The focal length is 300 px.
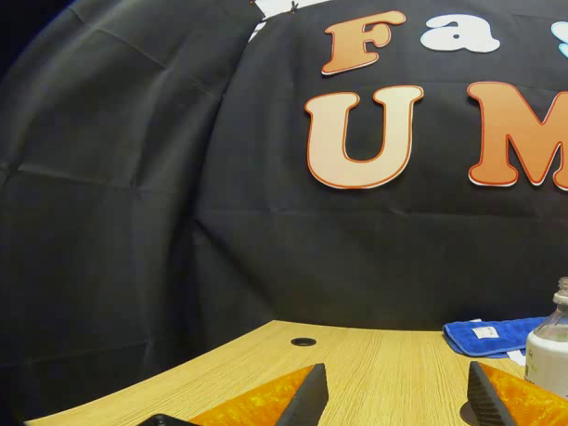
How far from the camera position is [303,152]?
808 mm

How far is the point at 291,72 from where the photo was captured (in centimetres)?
90.7

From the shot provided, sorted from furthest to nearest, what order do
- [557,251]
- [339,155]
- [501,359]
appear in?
[339,155], [557,251], [501,359]

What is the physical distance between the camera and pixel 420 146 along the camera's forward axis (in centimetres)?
64.1

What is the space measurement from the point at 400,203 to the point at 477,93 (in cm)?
39.2

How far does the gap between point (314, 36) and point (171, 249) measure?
36.19 inches

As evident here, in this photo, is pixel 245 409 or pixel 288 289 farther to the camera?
pixel 288 289

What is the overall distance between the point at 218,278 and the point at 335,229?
423 mm

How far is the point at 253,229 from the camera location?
84.7cm

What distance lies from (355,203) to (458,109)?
37.9 centimetres

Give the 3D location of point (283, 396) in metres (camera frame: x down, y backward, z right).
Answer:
(0.084, -0.102, -0.008)

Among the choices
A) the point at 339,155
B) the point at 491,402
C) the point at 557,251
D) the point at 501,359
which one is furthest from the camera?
the point at 339,155

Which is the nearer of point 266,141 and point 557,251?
point 557,251

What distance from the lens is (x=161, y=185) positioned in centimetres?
86.8

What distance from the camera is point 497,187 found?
1.771 feet

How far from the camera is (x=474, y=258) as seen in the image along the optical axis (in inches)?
21.72

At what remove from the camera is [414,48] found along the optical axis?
70.0 cm

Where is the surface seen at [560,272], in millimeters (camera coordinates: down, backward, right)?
(145, -444, 617)

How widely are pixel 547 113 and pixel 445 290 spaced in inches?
23.50

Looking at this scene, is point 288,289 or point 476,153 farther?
point 288,289

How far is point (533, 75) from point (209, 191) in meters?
1.04

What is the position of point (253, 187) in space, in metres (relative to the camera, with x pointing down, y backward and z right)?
(-0.083, -0.878, -0.092)

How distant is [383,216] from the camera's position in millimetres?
661
